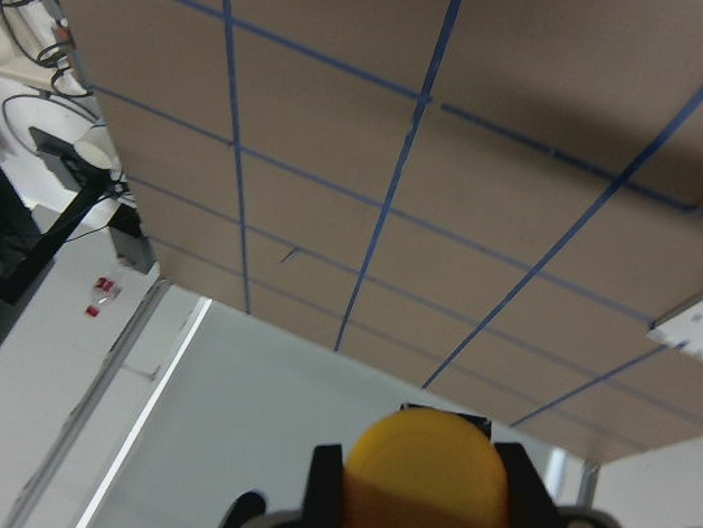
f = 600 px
Question: Relative to the camera, is the surface at (295, 139) nearer than the surface at (46, 190)? Return a boolean.
Answer: True

Question: Is the distance from the camera to the surface at (143, 113) smaller than the distance from the camera to the surface at (246, 247)? Return a boolean.
Answer: True

Question: Answer this for the image: the surface at (676, 182) closer to the camera than the surface at (115, 81)? Return a boolean.
Answer: True

Question: Please verify whether the lens is less than 50 centimetres from the surface at (634, 224). Return a boolean.
Answer: False

Question: In three-dimensional space, how far apart are the surface at (115, 81) and the surface at (46, 190), in centimetres? Spell it out.
Answer: Eighty centimetres

